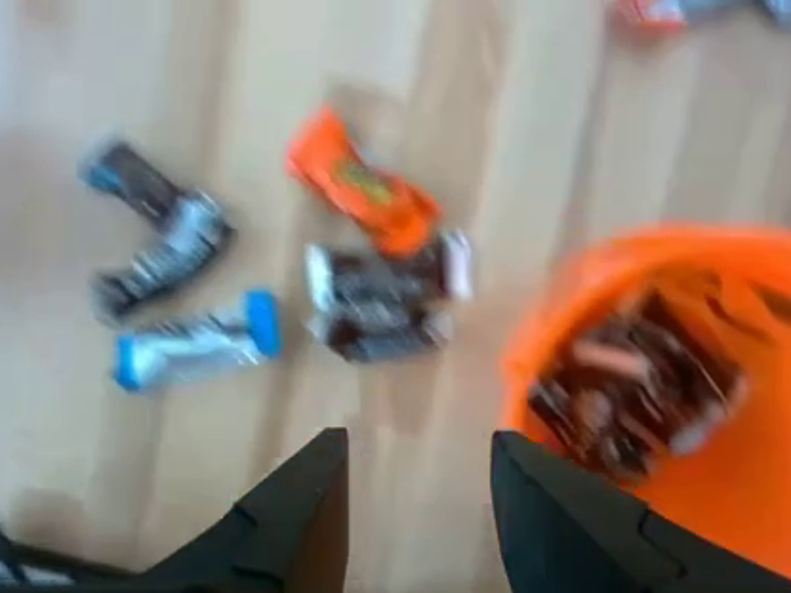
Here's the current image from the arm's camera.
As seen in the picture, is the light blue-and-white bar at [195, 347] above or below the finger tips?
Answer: Above.
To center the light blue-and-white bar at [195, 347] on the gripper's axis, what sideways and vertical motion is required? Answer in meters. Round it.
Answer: Left by 0.09 m, then down by 0.05 m.
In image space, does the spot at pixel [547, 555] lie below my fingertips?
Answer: Yes.
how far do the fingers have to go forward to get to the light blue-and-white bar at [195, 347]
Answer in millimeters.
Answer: ~190 mm.
